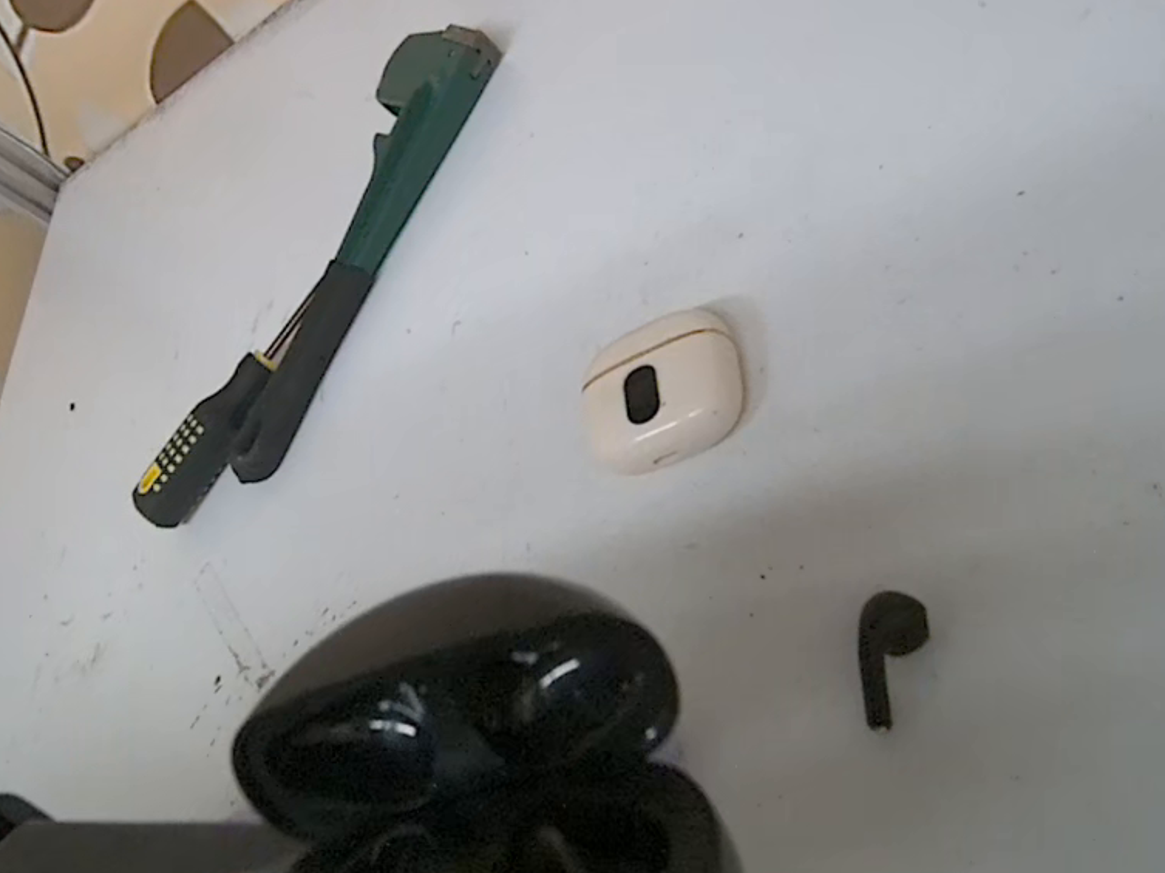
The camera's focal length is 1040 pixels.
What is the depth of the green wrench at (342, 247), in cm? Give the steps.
Actual size ≈ 26.4 cm
Edge pixels: (181, 522), (472, 28)
Size in pixels = √((472 − 181)² + (522 − 28)²) = 573 px
Depth = focal length × actual size ÷ size in pixels = 1040 × 26.4 ÷ 573 = 47.9 cm
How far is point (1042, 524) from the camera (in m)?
0.259
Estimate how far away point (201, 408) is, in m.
0.506
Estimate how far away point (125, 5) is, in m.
0.745
